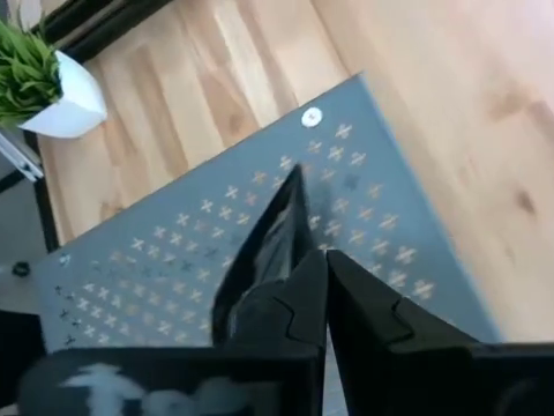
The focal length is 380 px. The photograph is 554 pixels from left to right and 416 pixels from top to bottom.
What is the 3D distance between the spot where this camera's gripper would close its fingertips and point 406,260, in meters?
0.063

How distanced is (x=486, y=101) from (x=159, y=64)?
1.112 ft

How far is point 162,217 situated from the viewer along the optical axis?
0.679 feet

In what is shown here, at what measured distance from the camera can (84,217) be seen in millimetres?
435

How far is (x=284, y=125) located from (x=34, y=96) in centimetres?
29.4

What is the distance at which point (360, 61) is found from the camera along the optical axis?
340mm

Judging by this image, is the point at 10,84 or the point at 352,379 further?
the point at 10,84

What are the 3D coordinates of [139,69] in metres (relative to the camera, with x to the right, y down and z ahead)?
(-0.158, -0.159, 0.437)

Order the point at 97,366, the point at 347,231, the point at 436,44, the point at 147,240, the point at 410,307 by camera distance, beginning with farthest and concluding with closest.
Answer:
the point at 436,44
the point at 147,240
the point at 347,231
the point at 410,307
the point at 97,366

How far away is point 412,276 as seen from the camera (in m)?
0.156

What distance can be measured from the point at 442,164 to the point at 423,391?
28.5 cm

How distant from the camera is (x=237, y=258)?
186 millimetres

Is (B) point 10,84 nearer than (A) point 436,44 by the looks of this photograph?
No

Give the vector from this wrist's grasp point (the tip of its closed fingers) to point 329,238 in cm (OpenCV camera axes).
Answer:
(0.8, -0.4, 6.3)

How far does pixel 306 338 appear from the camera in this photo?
6.0 centimetres

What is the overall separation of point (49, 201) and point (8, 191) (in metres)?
1.608

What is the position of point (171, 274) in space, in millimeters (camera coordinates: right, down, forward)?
(-55, 35, 200)

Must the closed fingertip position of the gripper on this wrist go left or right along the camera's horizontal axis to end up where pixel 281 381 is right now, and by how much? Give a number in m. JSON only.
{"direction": "left", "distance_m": 0.016}

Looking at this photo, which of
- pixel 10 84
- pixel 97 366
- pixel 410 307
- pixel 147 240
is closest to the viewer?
pixel 97 366

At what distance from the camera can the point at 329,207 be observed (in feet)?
0.569

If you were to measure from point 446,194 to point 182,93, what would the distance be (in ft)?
0.941

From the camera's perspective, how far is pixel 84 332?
215 millimetres

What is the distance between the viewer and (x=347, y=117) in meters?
0.176

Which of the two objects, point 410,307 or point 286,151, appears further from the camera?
point 286,151

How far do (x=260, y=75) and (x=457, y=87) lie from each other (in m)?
0.186

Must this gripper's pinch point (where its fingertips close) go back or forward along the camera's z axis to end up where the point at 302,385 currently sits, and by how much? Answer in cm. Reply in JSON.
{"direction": "back", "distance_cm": 7.5}

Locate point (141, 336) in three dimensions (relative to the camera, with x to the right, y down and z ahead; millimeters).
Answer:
(-71, 68, 201)
